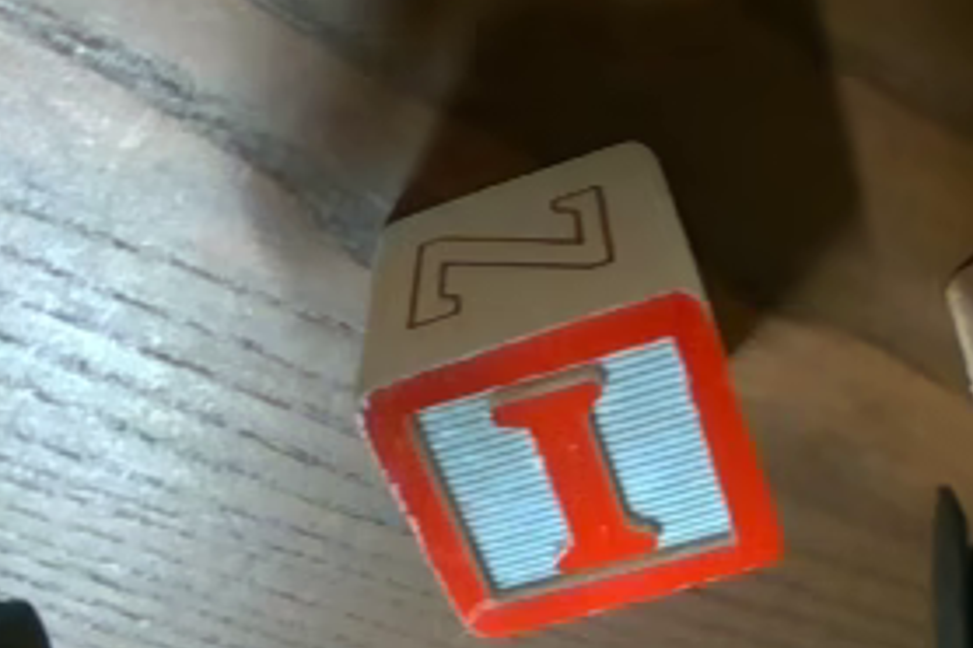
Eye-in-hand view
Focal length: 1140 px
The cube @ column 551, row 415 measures 30 millimetres across.
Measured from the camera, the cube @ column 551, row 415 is 93 millimetres away.
